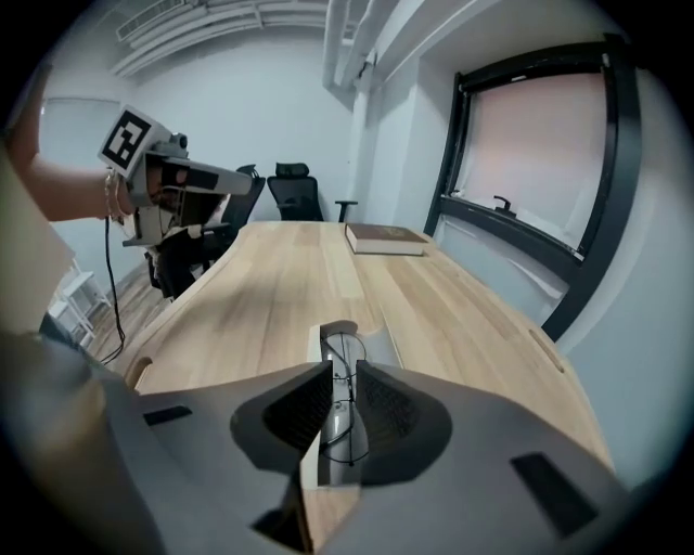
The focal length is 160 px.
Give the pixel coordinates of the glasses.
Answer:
[344, 349]

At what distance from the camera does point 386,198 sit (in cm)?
105.6

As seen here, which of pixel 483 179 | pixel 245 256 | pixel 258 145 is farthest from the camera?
pixel 258 145

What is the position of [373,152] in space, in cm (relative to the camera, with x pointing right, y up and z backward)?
(26.8, 116.9, -125.8)

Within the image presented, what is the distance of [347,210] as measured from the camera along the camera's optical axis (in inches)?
60.93

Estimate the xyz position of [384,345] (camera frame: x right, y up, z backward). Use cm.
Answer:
(5.0, -8.2, -19.3)

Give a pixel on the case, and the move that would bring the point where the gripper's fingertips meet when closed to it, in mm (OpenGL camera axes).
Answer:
[376, 349], offset (47, -32, -82)

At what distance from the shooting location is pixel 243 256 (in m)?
0.359

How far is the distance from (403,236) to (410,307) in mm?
253

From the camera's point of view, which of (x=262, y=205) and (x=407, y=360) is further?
(x=262, y=205)

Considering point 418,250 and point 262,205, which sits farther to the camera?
point 262,205

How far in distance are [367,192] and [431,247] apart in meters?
1.201

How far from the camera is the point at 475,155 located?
0.617 metres

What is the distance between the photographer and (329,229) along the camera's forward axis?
1.910 ft

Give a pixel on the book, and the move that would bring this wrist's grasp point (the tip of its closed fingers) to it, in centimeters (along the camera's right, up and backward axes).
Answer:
[385,237], offset (11.6, 16.5, -31.0)

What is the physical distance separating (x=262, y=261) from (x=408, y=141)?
97.0 centimetres

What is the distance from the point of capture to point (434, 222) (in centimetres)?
97.2

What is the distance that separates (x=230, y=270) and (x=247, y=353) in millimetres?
217

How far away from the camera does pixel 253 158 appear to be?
1366 millimetres

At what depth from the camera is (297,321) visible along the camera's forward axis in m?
0.217
